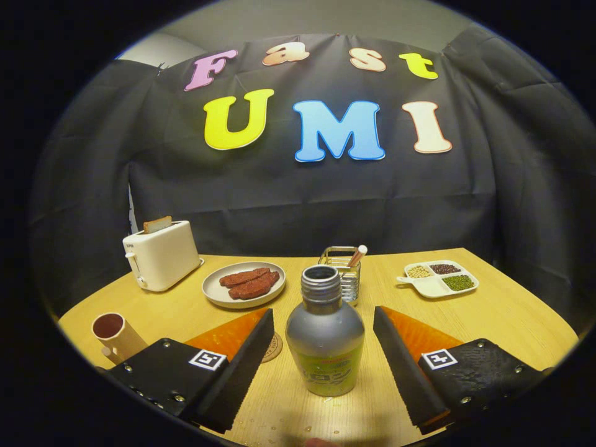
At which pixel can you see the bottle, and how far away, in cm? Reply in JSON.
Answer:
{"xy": [325, 338], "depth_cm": 11.1}

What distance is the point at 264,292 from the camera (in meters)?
0.394

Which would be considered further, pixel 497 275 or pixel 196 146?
pixel 196 146

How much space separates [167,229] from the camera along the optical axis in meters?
0.469

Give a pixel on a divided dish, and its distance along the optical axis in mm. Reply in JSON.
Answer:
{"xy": [438, 278], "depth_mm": 357}

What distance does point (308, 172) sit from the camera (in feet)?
2.204

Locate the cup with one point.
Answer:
[114, 335]

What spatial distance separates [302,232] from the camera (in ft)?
2.336

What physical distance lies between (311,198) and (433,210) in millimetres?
442

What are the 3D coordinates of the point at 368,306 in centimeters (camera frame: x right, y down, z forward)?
(12.8, 17.9, 33.6)

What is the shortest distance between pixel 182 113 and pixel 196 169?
38.1cm

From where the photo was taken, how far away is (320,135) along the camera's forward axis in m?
0.644

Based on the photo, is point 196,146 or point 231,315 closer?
point 231,315

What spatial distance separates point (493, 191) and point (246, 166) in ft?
3.247

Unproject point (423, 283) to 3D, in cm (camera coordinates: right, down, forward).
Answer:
(26.3, 14.6, 35.4)

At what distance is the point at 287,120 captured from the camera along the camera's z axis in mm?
653

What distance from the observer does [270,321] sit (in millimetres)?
134

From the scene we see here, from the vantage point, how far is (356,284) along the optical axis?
34.3cm

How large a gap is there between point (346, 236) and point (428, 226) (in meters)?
0.308

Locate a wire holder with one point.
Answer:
[344, 272]

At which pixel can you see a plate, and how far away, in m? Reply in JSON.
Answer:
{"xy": [244, 285], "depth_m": 0.419}

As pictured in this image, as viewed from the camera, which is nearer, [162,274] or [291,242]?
[162,274]

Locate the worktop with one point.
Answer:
(503, 316)
